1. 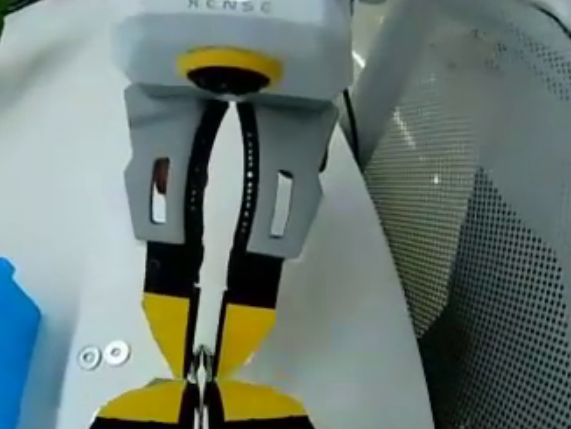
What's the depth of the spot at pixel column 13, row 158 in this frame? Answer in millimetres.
337 millimeters
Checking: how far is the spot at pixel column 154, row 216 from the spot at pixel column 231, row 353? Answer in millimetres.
67 millimeters
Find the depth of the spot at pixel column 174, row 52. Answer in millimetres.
83 millimeters
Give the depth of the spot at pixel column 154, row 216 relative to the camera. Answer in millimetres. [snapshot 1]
143 millimeters
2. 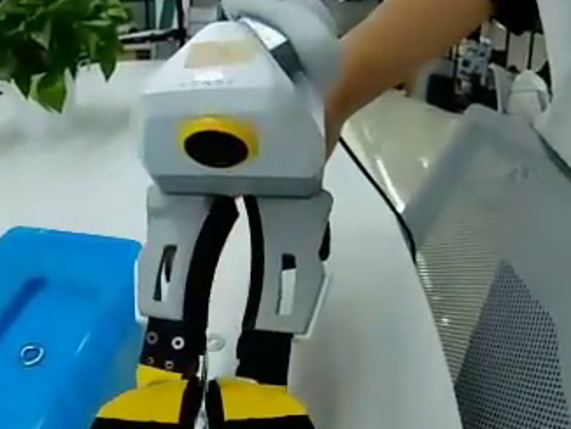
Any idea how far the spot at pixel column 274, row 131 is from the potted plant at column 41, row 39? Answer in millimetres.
525 millimeters
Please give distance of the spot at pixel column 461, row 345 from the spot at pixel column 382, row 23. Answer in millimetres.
256 millimeters
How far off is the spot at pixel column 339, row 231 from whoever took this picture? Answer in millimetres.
388 millimeters
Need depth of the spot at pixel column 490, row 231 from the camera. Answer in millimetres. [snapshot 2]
318 millimeters
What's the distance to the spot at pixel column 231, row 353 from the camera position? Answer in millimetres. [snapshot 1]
151 millimeters
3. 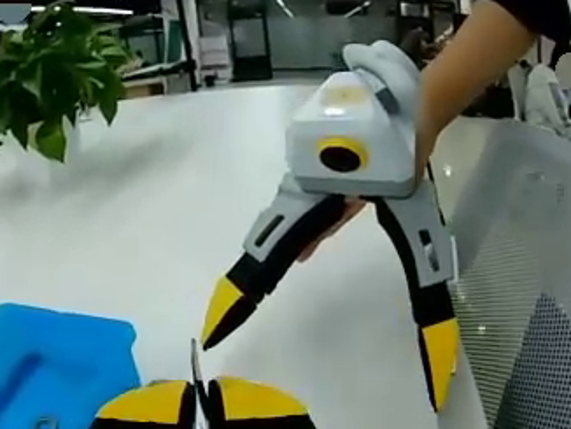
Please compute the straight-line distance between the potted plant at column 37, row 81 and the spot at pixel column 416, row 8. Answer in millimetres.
6185 millimeters
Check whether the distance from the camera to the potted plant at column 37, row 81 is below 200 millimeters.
no
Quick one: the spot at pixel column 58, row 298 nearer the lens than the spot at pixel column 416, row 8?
yes
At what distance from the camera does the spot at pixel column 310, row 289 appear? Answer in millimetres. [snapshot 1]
222 millimeters
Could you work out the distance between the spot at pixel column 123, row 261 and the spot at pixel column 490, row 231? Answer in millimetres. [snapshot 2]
325 millimeters
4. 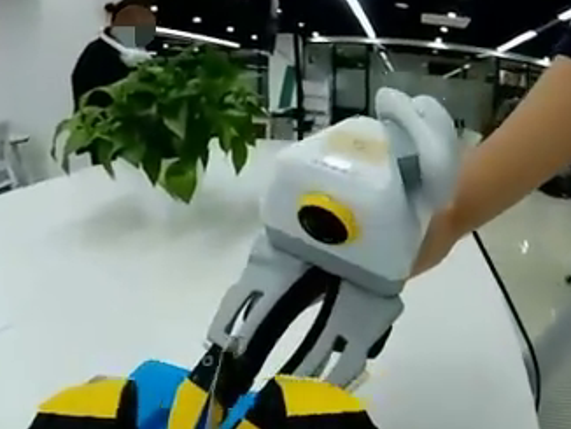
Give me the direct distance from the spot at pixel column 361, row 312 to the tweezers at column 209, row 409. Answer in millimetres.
82 millimeters
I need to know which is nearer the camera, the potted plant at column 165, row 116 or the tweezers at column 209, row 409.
the tweezers
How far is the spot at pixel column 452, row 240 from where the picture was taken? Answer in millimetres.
220 millimeters
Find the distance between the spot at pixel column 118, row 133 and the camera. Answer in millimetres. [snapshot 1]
349 millimeters
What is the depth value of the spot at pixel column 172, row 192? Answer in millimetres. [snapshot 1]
141 millimeters
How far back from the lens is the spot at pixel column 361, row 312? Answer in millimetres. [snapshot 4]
168 millimeters
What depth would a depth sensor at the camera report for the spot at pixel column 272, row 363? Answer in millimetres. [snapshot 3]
250 millimeters
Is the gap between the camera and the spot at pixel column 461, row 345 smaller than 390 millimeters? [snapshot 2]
yes
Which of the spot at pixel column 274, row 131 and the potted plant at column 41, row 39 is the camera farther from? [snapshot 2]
the potted plant at column 41, row 39
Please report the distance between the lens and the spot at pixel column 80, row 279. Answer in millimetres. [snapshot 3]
335 millimeters
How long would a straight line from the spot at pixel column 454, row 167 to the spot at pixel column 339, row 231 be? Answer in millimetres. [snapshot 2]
151 millimeters
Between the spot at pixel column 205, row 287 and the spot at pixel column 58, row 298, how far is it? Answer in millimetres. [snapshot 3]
147 millimeters
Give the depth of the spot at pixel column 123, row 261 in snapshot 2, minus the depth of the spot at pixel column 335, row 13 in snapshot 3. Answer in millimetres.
-4939 millimeters
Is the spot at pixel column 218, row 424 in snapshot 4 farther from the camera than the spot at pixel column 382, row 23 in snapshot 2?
no
